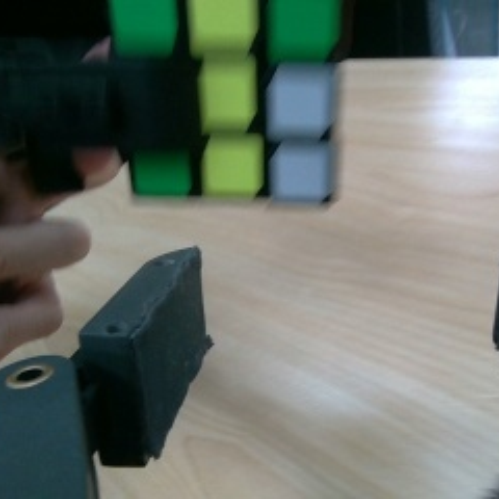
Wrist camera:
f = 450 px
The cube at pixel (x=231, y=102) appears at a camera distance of 12 cm.
